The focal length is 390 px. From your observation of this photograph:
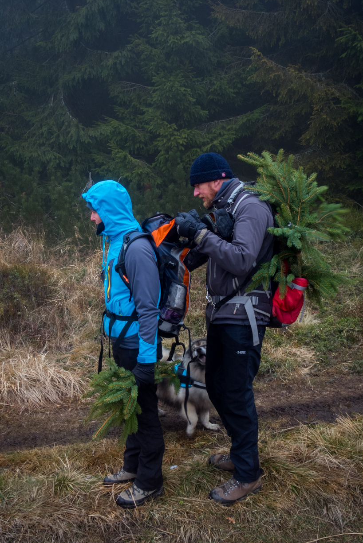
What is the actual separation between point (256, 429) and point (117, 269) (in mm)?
1489

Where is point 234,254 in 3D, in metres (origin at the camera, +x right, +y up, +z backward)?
(0.33, 0.10, -2.37)

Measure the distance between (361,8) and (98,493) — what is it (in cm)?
1107

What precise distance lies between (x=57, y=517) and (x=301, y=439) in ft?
6.95

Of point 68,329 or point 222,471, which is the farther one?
point 68,329

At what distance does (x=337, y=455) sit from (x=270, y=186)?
2.31 metres

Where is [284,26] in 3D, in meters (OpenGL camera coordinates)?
(2.64, 6.29, -9.98)

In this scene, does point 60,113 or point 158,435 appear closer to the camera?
point 158,435

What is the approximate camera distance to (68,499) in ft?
9.47

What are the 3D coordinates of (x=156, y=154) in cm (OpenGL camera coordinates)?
(-70, 333, -1104)

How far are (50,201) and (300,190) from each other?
855 cm

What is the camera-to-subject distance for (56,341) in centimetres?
566

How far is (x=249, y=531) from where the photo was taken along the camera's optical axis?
8.52ft

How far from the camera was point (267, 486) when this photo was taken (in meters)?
2.94

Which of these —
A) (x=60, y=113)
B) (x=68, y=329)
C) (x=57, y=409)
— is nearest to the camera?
(x=57, y=409)

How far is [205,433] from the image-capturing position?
3.85m

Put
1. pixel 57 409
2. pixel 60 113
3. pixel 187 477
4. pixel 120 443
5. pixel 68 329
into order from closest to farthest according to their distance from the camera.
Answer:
pixel 120 443 → pixel 187 477 → pixel 57 409 → pixel 68 329 → pixel 60 113

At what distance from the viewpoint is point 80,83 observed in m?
11.0

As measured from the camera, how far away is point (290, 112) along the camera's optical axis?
31.6 ft

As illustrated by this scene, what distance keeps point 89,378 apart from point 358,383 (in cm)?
333

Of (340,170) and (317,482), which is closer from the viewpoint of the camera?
(317,482)

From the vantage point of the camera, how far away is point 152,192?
957 cm

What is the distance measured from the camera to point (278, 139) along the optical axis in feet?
35.2
